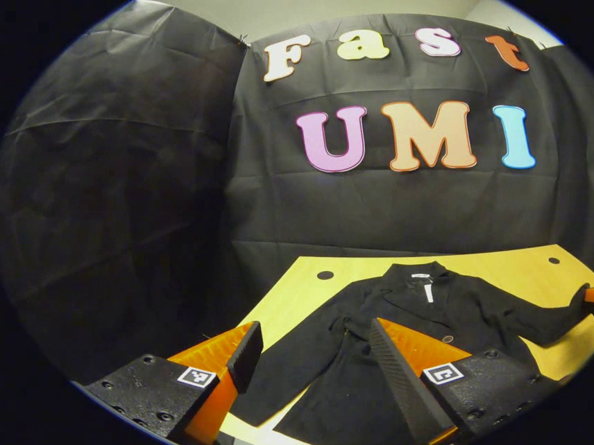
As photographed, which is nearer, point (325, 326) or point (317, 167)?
point (325, 326)

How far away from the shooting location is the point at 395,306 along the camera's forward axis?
42.3cm

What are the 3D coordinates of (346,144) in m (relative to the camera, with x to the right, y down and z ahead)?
(0.192, -0.351, 0.802)

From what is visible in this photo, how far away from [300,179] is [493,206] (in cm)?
80.3

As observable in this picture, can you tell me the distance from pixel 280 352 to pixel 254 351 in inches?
10.77

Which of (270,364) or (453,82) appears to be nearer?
(270,364)

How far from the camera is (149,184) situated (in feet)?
1.803

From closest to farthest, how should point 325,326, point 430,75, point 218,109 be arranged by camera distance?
point 325,326 < point 430,75 < point 218,109

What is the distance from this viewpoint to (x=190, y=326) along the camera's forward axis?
2.099ft

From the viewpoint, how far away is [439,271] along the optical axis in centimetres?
48.6

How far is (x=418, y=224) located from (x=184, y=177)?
88.3 centimetres

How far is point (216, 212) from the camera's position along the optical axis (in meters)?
0.902

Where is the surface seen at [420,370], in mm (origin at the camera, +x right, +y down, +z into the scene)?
(54, 78, 66)

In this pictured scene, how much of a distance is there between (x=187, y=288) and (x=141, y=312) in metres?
0.237

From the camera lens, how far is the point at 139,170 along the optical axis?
0.505 meters

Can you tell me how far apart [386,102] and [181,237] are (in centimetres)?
93.4

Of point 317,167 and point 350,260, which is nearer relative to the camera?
point 350,260

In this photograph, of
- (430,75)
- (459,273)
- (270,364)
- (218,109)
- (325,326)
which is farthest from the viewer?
(218,109)

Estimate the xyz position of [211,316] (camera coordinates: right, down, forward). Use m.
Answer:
(-0.356, 0.435, 0.780)

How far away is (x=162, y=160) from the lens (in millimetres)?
594

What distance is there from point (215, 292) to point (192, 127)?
76.6 cm

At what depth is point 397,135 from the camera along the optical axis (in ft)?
2.254

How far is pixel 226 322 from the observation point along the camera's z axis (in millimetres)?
860
